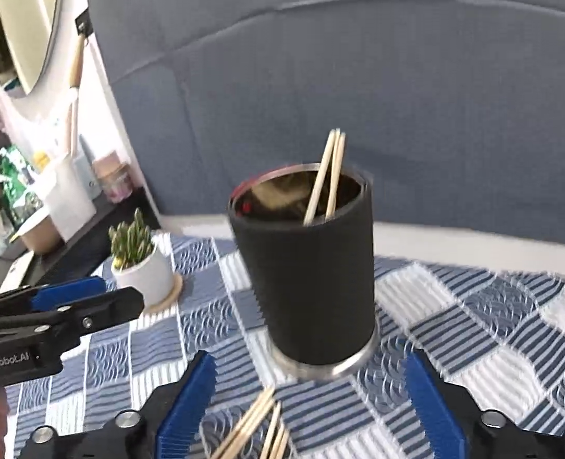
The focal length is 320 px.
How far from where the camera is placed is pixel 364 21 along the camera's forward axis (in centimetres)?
29.9

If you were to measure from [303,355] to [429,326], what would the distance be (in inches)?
5.25

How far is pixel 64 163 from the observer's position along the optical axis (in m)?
0.509

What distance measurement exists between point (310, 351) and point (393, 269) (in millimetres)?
164

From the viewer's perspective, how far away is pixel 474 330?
0.878 feet

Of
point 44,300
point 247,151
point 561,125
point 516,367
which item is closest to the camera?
point 44,300

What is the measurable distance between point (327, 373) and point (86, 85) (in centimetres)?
69.3

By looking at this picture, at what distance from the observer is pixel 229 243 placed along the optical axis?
486 millimetres

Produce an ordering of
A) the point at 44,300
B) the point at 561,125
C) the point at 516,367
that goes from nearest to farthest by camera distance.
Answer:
the point at 44,300
the point at 516,367
the point at 561,125

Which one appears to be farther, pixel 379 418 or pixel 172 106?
pixel 172 106

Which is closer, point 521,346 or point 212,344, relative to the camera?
point 521,346

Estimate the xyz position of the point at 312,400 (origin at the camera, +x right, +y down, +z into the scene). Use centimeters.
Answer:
(2.5, 14.8, 25.0)

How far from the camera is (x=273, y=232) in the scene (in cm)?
19.7

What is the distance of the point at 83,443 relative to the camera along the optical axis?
0.190 feet

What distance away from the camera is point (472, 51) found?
26.3cm

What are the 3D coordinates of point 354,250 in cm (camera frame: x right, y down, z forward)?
(4.9, 1.4, 21.5)

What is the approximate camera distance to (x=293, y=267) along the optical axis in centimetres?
21.0

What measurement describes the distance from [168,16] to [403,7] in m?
0.331

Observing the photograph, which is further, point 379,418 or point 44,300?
point 379,418

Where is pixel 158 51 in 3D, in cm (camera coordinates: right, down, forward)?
(-20.0, -29.1, 43.1)

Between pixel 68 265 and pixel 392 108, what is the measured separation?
57.3 centimetres

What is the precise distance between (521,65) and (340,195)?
261mm

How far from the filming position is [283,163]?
1.509 ft
